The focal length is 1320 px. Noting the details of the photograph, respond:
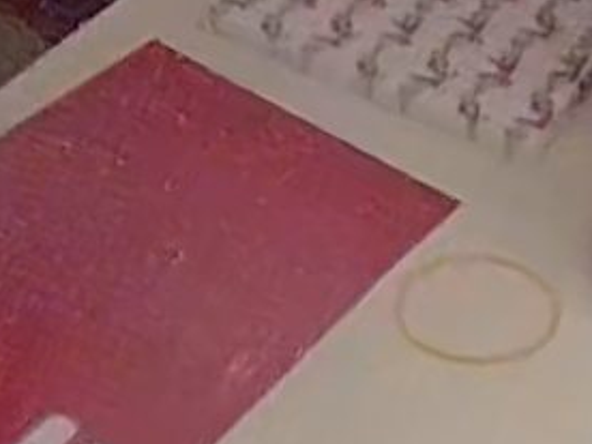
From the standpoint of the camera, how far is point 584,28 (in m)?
0.646

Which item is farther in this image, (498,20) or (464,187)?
(498,20)

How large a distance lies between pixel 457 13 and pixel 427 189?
13.4cm

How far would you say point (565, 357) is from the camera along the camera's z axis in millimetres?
495

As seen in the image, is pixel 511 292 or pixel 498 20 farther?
pixel 498 20

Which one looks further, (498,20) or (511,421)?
(498,20)

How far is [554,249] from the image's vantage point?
53.1cm

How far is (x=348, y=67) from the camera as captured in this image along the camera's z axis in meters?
0.607

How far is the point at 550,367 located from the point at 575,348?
0.049 ft

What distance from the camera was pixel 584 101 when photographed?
605 mm

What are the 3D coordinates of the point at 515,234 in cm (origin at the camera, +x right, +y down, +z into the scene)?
(8.9, 0.5, 53.6)

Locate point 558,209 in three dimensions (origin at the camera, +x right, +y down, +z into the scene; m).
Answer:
(0.109, -0.006, 0.551)

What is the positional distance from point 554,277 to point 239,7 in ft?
0.706

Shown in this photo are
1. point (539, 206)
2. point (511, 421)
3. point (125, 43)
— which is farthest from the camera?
point (125, 43)

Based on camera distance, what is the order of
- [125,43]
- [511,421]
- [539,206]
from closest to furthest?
[511,421]
[539,206]
[125,43]

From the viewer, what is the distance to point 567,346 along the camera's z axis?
49.8 cm

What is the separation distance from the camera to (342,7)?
0.640m

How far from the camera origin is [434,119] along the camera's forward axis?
0.587 meters

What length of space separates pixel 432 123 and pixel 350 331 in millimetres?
136

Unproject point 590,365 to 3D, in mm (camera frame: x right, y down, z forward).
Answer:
(109, 53, 494)

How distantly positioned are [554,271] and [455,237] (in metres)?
0.041

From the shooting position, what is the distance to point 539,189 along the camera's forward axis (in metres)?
0.559

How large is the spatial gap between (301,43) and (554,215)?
0.149 metres
